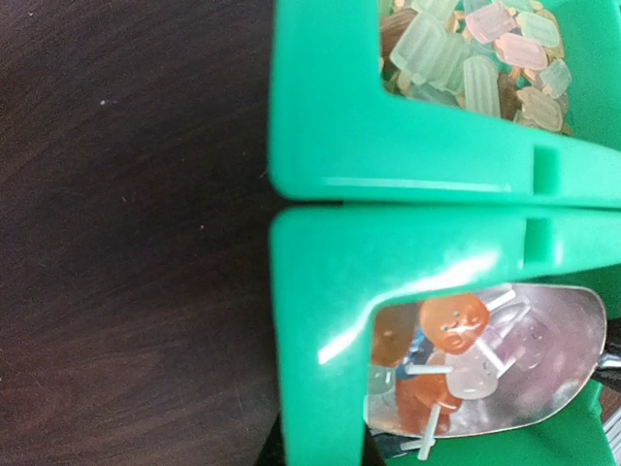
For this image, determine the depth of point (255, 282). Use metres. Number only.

0.157

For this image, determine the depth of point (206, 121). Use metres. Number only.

0.148

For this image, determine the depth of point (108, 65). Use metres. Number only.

0.137

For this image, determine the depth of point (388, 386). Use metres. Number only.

0.102

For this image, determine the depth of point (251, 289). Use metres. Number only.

0.157

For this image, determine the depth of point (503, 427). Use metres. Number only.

0.095

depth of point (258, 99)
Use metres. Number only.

0.150

